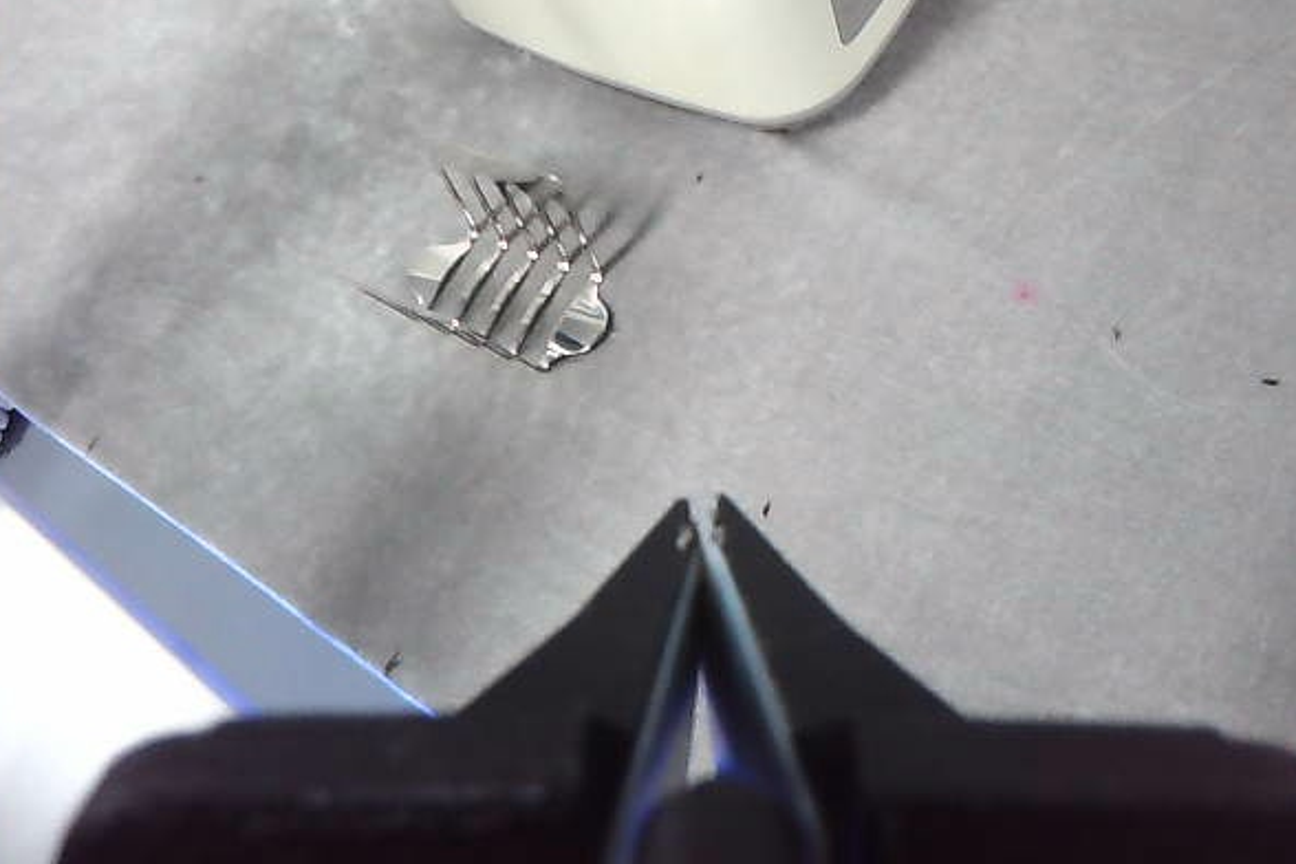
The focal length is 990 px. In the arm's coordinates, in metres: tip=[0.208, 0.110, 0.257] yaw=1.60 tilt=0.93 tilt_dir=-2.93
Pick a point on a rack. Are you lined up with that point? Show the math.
Rack: pixel (512, 270)
Going straight down, the gripper lands at: (874, 793)
Offset right in the image ≈ -0.150 m
Offset up in the image ≈ 0.226 m
Image right, in the arm's axes = (cos(yaw), sin(yaw)) = (cos(1.60), sin(1.60)) = (-0.029, 1.000)
Image up, in the arm's axes = (-sin(yaw), cos(yaw)) = (-1.000, -0.029)
Move = offset right × image right + offset up × image up = -0.150 × (-0.029, 1.000) + 0.226 × (-1.000, -0.029) = (-0.222, -0.157) m
Goal = tip + move = (0.208, 0.110) + (-0.222, -0.157) = (-0.014, -0.047) m
Distance to move = √((-0.222)² + (-0.157)²) = 0.272 m
Lined up (within 0.02 m)? 0.272 ≥ 0.02, so no
